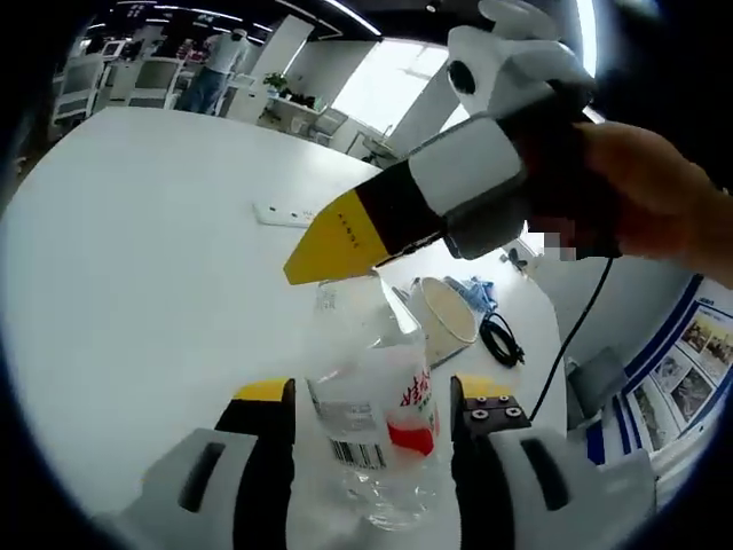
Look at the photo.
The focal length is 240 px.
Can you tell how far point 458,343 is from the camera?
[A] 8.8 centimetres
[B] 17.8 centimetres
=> [B]
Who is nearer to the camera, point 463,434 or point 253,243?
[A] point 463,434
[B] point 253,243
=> [A]
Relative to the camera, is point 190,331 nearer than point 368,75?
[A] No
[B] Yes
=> [B]
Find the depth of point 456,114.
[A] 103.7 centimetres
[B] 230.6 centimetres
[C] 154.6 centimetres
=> [B]
